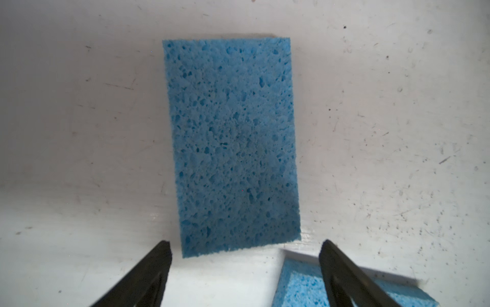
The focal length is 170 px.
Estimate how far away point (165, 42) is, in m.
0.10
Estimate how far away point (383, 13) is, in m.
0.13
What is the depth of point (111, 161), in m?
0.11
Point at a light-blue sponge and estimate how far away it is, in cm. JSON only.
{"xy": [230, 83], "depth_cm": 10.3}
